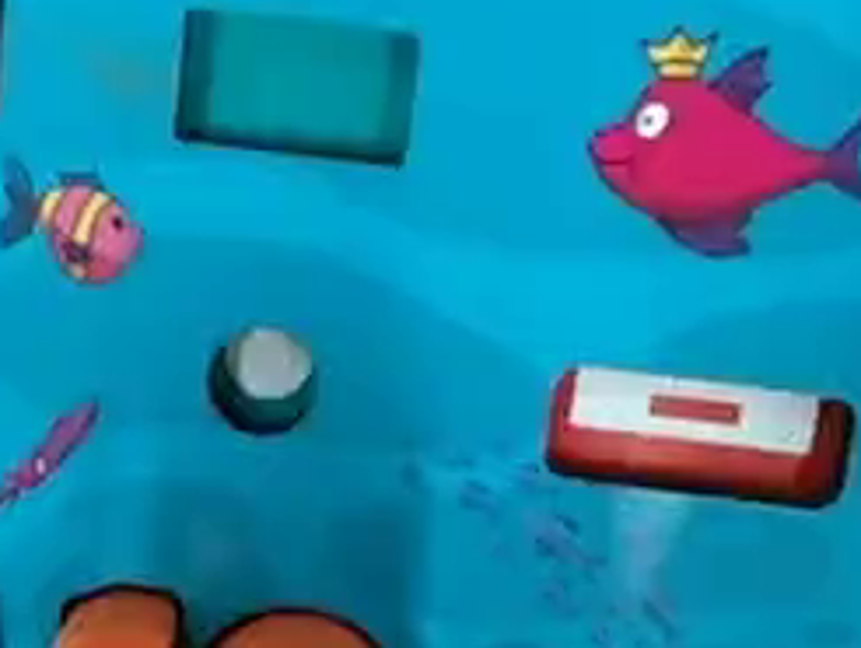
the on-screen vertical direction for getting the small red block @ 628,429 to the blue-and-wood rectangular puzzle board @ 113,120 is up
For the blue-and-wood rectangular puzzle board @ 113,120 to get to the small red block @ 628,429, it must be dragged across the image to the right.
